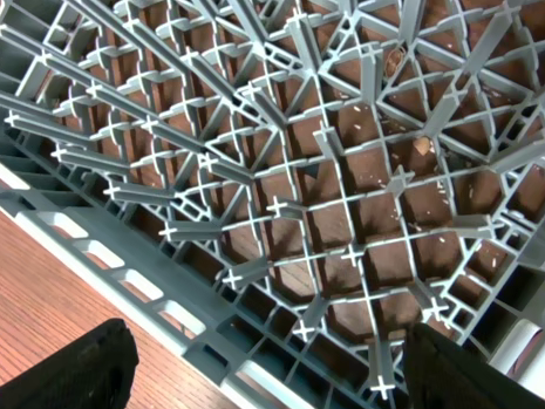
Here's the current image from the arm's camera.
(1) What's the camera depth reading for pixel [431, 165]?
Solution: 295 millimetres.
(2) what depth is pixel [525, 236] at
Solution: 268 millimetres.
(3) Camera distance of pixel [154, 77]?
Solution: 346 millimetres.
(4) Depth check: is pixel [266, 397] in front of pixel [211, 36] from the camera's point of view? Return a boolean.
Solution: True
